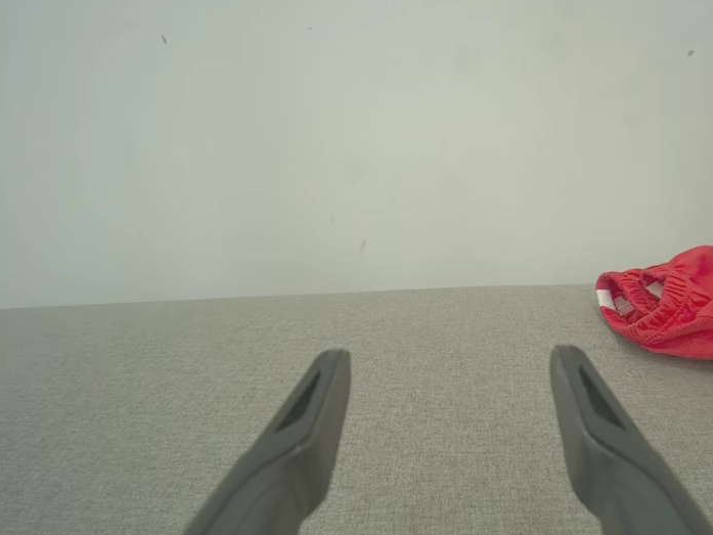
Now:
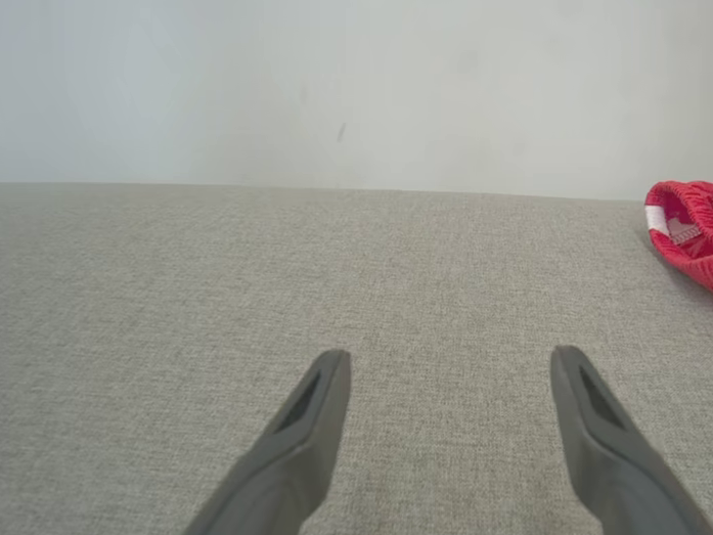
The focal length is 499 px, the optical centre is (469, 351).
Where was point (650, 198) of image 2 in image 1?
[598, 285]
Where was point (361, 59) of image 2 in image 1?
[377, 192]
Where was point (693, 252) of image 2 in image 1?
[631, 320]
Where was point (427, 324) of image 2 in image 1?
[447, 383]
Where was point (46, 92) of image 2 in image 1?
[128, 230]
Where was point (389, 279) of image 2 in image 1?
[417, 356]
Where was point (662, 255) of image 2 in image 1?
[609, 324]
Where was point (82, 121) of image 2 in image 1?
[155, 250]
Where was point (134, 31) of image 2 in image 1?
[201, 182]
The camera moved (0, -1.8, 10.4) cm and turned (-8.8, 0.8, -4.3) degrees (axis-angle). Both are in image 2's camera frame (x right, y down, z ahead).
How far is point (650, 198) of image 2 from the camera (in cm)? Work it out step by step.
Same point in image 1: (598, 285)
Lens distortion: small
Without the rotation = (598, 285) rotated by (8.8, -0.8, 4.3) degrees = (602, 215)
Disparity in x = 602 - 650 = -48 px
Pixels from centre = 602 - 469 = 133 px
Depth = (focal length * move right - pixels from centre * move ahead) / disparity = (499 * 0 - 133 * 10.4) / (-48) = (0 - 1383.2) / (-48) = -1383.2 / (-48) = 28.8 cm
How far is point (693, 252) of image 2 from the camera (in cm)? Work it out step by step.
Same point in image 1: (631, 320)
Lens distortion: small
Without the rotation = (631, 320) rotated by (8.8, -0.8, 4.3) degrees = (631, 254)
Disparity in x = 631 - 693 = -62 px
Pixels from centre = 631 - 469 = 162 px
Depth = (focal length * move right - pixels from centre * move ahead) / disparity = (499 * 0 - 162 * 10.4) / (-62) = (0 - 1684.8) / (-62) = -1684.8 / (-62) = 27.2 cm
